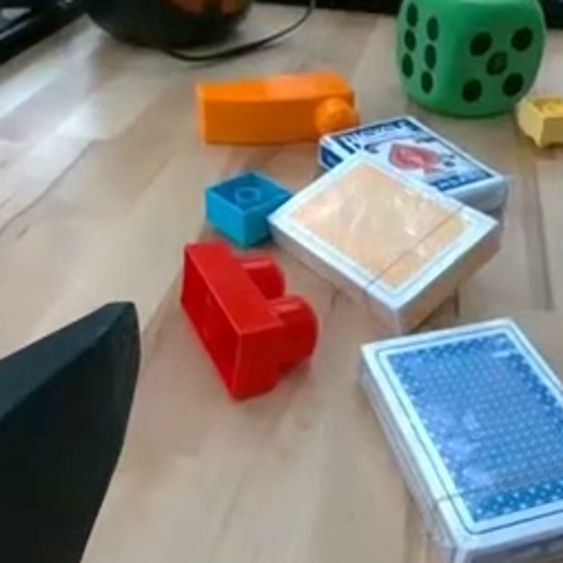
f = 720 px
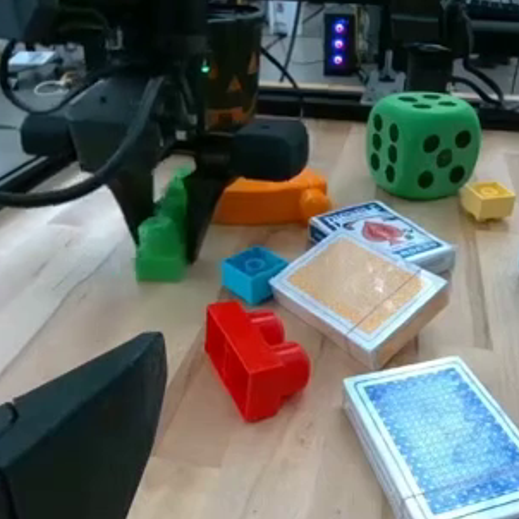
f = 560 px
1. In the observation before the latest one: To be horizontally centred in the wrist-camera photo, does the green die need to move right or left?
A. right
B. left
B. left
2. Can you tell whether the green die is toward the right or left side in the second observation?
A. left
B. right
B. right
